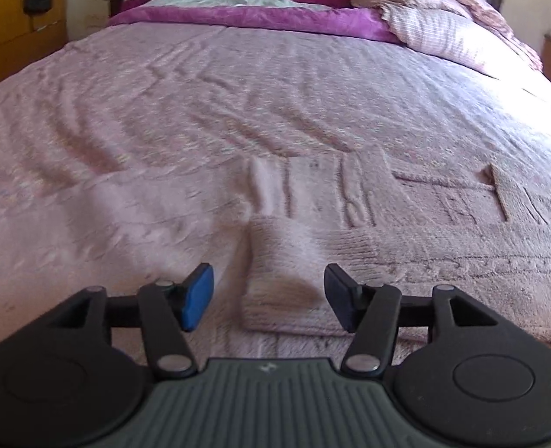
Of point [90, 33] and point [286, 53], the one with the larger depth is point [90, 33].
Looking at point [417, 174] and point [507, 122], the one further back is point [507, 122].
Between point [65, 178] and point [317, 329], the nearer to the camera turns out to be point [317, 329].
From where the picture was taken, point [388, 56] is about 0.76 m away.
